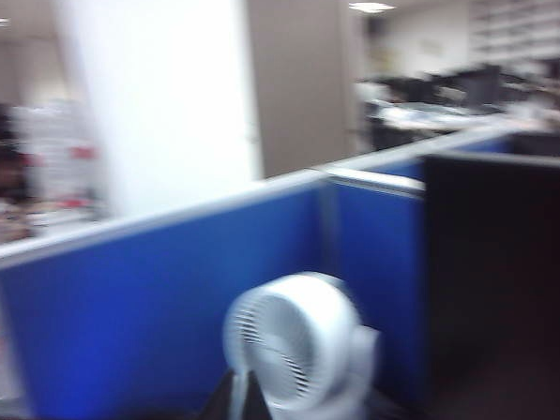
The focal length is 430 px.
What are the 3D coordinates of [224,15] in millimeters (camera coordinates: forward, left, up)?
(1658, 214, 753)

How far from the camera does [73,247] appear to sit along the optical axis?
613 millimetres

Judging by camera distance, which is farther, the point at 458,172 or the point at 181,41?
the point at 181,41

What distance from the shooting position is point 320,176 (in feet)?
2.748

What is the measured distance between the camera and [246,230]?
0.767 meters

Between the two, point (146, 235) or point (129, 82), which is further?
point (129, 82)

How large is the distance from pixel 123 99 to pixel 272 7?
721 mm

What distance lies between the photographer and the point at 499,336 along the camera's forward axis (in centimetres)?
41.2

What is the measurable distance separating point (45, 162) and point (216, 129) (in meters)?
0.939

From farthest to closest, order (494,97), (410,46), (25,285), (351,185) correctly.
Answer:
1. (410,46)
2. (494,97)
3. (351,185)
4. (25,285)

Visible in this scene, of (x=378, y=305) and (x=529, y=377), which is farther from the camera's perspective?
(x=378, y=305)

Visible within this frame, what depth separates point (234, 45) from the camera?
169.9 centimetres

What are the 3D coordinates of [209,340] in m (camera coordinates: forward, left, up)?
(0.759, 0.125, -0.233)

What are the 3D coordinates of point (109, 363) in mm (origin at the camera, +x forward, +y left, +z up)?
(662, 264, -237)

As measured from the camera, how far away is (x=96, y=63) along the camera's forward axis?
1426 millimetres

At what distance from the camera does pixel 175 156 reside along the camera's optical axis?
162.2 cm

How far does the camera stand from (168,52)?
5.123ft

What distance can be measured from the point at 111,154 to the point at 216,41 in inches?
23.36

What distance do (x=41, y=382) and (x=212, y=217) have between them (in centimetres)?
34.4

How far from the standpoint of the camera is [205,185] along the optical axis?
171.3 cm

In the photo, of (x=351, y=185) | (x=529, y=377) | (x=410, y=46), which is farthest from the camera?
(x=410, y=46)

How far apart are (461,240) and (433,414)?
252mm

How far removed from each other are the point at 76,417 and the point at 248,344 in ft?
0.908
